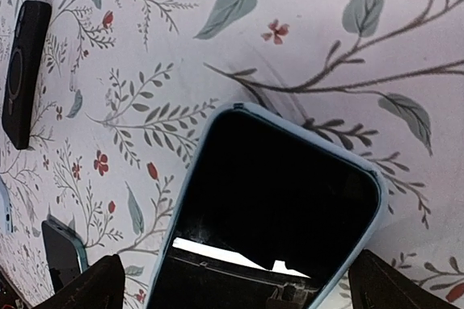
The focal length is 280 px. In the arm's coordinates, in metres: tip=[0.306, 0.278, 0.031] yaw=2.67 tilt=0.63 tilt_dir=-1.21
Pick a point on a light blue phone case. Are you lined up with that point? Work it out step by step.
Light blue phone case: at (255, 110)
Spot straight below the gripper: (252, 256)
Gap right in the image ≈ 0.001 m
Gap up in the image ≈ 0.059 m
Image right, in the arm's axes = (cos(yaw), sin(yaw)) = (cos(2.67), sin(2.67)) = (-0.891, 0.454)
Image up, in the arm's axes = (-sin(yaw), cos(yaw)) = (-0.454, -0.891)
Move = gap right × image right + gap up × image up = 0.001 × (-0.891, 0.454) + 0.059 × (-0.454, -0.891) = (-0.028, -0.052) m
New position = tip + move = (0.306, 0.278) + (-0.028, -0.052) = (0.278, 0.226) m
Length of the move = √((-0.028)² + (-0.052)²) = 0.059 m
Lined up (within 0.02 m)? 0.059 ≥ 0.02, so no
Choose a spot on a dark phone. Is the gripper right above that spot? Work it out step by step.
Dark phone: at (34, 15)
Spot straight below the gripper: (252, 256)
Gap right in the image ≈ -0.211 m
Gap up in the image ≈ 0.162 m
Image right, in the arm's axes = (cos(yaw), sin(yaw)) = (cos(2.67), sin(2.67)) = (-0.891, 0.454)
Image up, in the arm's axes = (-sin(yaw), cos(yaw)) = (-0.454, -0.891)
Move = gap right × image right + gap up × image up = -0.211 × (-0.891, 0.454) + 0.162 × (-0.454, -0.891) = (0.114, -0.240) m
New position = tip + move = (0.306, 0.278) + (0.114, -0.240) = (0.420, 0.038) m
Length of the move = √(0.114² + (-0.240)²) = 0.266 m
Lined up (within 0.02 m)? 0.266 ≥ 0.02, so no
